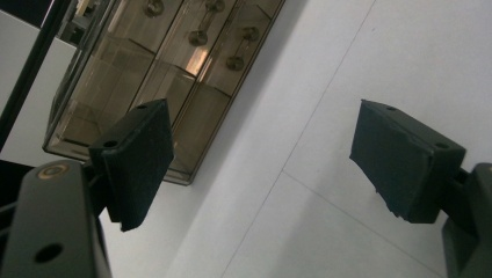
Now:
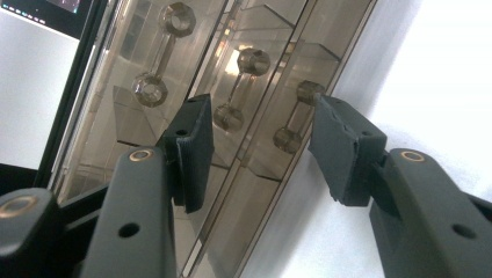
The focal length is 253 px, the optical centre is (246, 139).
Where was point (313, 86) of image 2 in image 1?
[254, 30]
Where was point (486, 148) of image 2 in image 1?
[333, 49]
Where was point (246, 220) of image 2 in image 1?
[206, 122]
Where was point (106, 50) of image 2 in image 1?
out of view
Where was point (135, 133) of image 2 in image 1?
[139, 33]
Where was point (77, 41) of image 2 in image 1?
[34, 27]
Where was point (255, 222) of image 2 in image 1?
[212, 126]
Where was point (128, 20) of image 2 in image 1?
out of view
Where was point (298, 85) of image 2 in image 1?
[243, 27]
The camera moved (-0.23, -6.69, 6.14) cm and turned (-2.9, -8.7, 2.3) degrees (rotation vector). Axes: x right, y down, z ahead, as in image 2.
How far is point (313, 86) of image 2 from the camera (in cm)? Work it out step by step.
Match in image 1: (254, 30)
Lens distortion: small
With the camera's turn undone = (254, 30) rotated by (2.9, 8.7, -2.3) degrees = (289, 12)
Shift in y = 12 - 86 = -74 px
Pixels from centre = 12 - 139 = -127 px
Depth = (focal length * move down - pixels from centre * move ahead) / shift = (253 * (-6.69) - (-127) * 6.14) / (-74) = (-1692.57 - (-779.78)) / (-74) = -912.79 / (-74) = 12.3 cm
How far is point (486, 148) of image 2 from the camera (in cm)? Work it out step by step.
Match in image 1: (333, 49)
Lens distortion: small
With the camera's turn undone = (333, 49) rotated by (2.9, 8.7, -2.3) degrees = (377, 23)
Shift in y = 23 - 148 = -125 px
Pixels from centre = 23 - 139 = -116 px
Depth = (focal length * move down - pixels from centre * move ahead) / shift = (253 * (-6.69) - (-116) * 6.14) / (-125) = (-1692.57 - (-712.24)) / (-125) = -980.33 / (-125) = 7.8 cm
